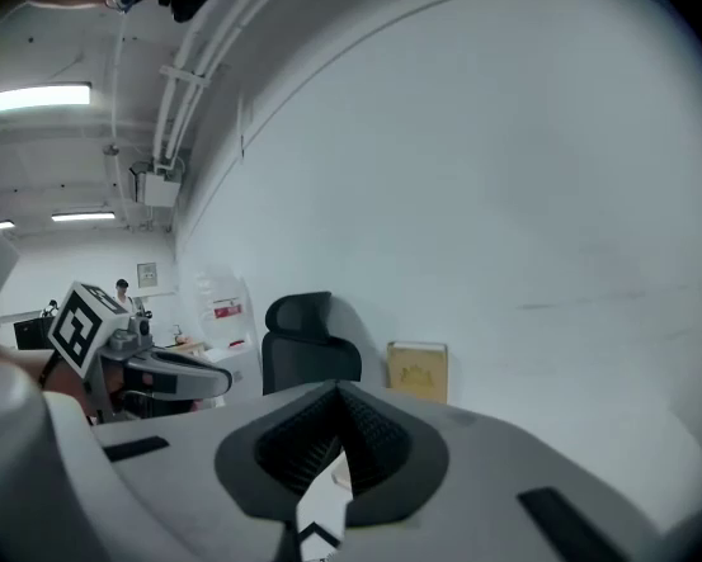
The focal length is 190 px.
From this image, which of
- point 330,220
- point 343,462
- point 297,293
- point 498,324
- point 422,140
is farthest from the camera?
point 297,293

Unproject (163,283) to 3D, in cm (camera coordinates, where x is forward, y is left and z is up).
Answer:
(359.2, 472.3, 0.4)

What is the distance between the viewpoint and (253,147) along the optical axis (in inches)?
43.54

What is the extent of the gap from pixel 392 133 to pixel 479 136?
0.272m

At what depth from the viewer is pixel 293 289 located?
0.864m

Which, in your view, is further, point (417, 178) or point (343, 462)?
point (417, 178)

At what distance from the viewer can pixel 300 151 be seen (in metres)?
0.823

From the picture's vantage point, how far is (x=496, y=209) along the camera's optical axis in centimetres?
40.4

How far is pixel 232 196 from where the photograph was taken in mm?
1289

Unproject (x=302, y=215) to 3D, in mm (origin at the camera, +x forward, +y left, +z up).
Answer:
(816, 210, 295)

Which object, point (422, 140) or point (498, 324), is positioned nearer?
point (498, 324)

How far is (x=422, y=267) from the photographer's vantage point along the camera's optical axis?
0.528 meters

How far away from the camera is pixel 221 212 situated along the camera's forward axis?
1439 mm

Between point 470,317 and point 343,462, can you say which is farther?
point 470,317

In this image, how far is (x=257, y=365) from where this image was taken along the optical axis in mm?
1124

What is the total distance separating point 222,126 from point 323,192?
200.5 cm

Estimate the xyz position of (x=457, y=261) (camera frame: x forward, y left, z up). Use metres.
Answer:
(0.469, -0.276, 0.051)

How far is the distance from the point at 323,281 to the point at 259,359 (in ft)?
2.708

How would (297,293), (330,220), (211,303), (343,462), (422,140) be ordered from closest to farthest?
(343,462) → (422,140) → (330,220) → (297,293) → (211,303)

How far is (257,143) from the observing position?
107.7cm

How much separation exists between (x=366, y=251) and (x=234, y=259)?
3.685 ft

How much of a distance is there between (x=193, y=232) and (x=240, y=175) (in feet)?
5.339

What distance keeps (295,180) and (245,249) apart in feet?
1.941
